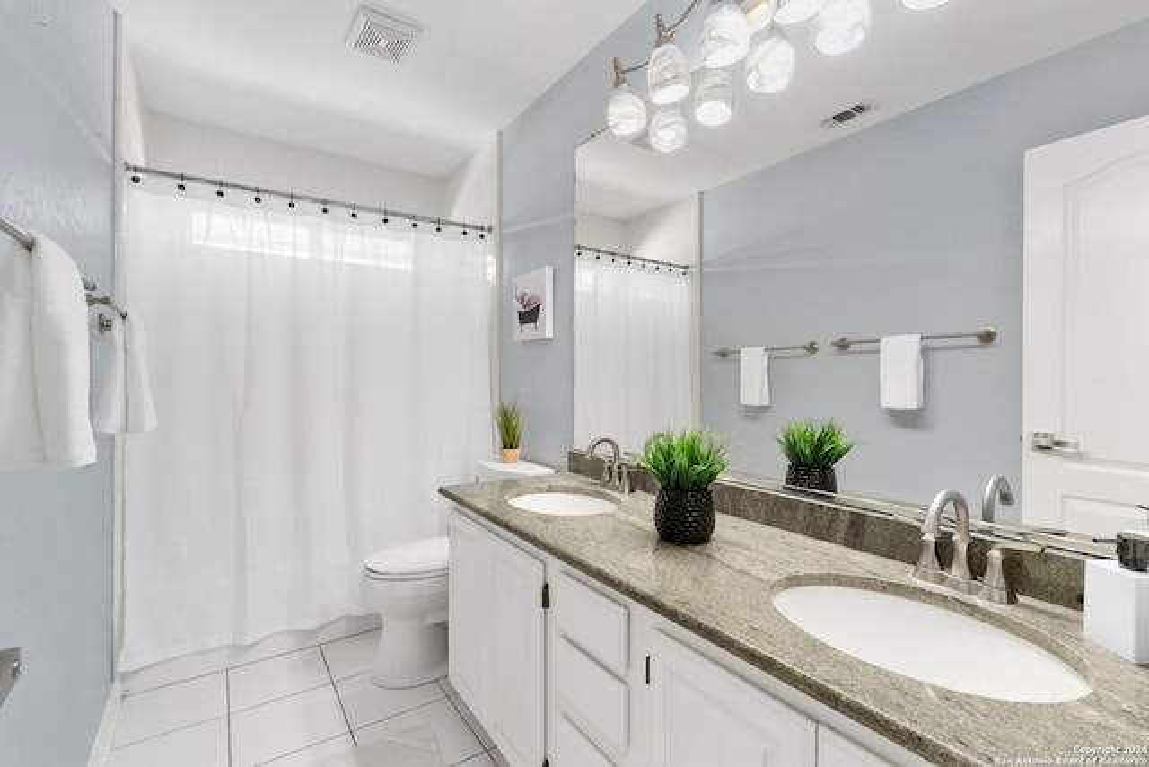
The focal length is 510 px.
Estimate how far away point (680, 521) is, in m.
1.213
